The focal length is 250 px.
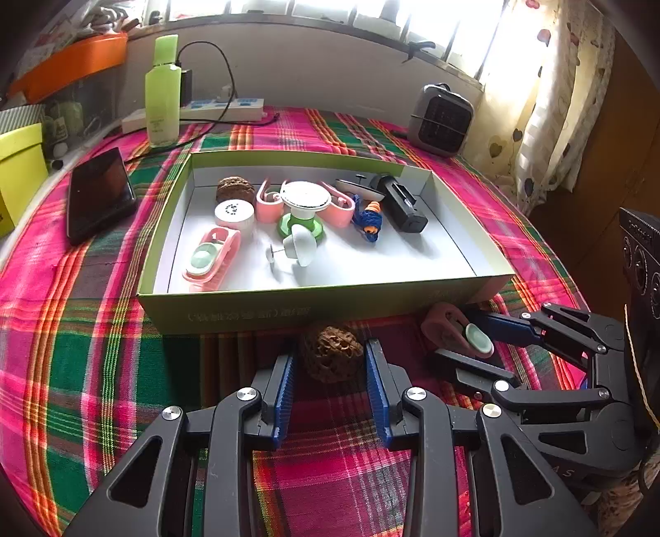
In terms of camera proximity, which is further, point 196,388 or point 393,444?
point 196,388

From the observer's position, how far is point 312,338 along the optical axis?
0.363 ft

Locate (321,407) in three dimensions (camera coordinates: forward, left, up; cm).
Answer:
(11.3, 0.4, -6.1)

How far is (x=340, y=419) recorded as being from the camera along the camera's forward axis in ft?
0.363

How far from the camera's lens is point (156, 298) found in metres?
0.089

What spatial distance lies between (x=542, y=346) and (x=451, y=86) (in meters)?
0.724

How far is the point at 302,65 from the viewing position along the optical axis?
0.414 m

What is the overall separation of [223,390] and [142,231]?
0.444ft

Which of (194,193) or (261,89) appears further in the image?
(261,89)

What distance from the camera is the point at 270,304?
4.38 inches

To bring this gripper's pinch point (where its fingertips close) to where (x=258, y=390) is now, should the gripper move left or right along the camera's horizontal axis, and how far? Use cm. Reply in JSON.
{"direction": "left", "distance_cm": 2.5}

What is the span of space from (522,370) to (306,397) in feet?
0.552

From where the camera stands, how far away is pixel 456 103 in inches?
13.16

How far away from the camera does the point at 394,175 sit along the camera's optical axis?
0.238 m

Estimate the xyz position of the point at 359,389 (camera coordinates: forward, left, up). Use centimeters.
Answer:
(12.3, -1.5, -5.6)

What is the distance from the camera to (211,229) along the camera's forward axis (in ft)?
0.453

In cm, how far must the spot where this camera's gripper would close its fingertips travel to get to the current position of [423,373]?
5.8

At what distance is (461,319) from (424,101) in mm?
405

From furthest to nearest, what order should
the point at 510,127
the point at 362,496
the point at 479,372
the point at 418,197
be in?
the point at 510,127 → the point at 418,197 → the point at 479,372 → the point at 362,496

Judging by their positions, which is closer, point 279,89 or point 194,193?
point 194,193

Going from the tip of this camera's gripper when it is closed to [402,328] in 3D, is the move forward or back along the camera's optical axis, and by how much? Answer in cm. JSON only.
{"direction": "forward", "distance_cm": 2.1}

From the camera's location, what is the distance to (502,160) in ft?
1.921

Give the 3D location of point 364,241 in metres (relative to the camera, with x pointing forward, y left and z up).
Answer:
(0.193, -0.027, 0.030)

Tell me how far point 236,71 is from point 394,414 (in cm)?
63.0

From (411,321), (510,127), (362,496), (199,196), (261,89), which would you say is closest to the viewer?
(362,496)

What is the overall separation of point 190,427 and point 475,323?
17.2cm

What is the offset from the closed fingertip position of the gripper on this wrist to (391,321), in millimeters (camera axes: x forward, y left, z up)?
(22, -38, 10)
